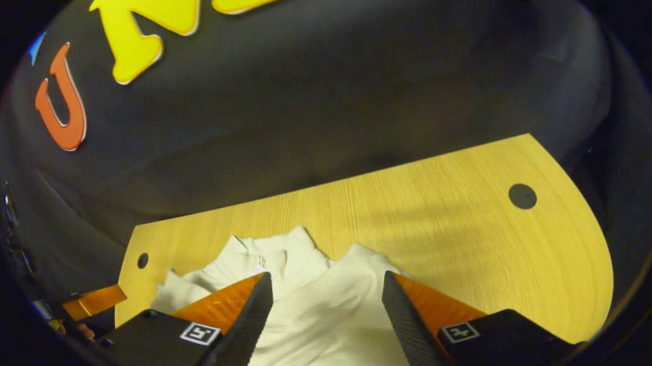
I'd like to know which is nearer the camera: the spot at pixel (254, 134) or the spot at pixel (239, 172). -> The spot at pixel (254, 134) is nearer the lens.
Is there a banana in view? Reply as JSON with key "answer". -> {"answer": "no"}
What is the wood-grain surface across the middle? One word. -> Table
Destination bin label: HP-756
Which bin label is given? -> The destination bin label is HP-756.
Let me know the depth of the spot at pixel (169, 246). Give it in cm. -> That's 47.2 cm.
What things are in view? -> A wood-grain table, a white garment, colorful letters on a black backdrop, and two gripper fingers with orange parts are in view.
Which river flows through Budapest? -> The Danube
